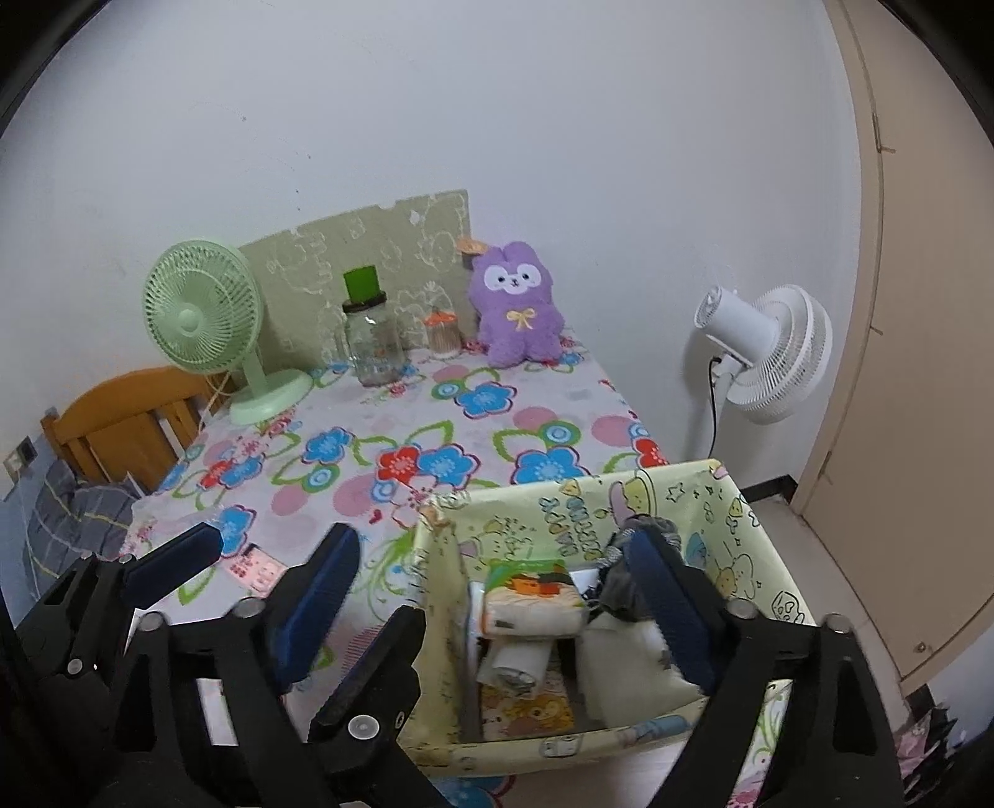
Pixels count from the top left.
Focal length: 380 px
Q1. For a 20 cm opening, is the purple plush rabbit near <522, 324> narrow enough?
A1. Yes

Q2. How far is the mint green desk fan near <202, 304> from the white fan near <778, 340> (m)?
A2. Approximately 0.94 m

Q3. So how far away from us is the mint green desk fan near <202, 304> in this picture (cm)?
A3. Approximately 40 cm

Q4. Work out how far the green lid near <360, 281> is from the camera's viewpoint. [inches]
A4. Approximately 20 in

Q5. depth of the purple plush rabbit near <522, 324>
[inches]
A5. Approximately 22 in

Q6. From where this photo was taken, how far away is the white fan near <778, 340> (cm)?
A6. Approximately 55 cm

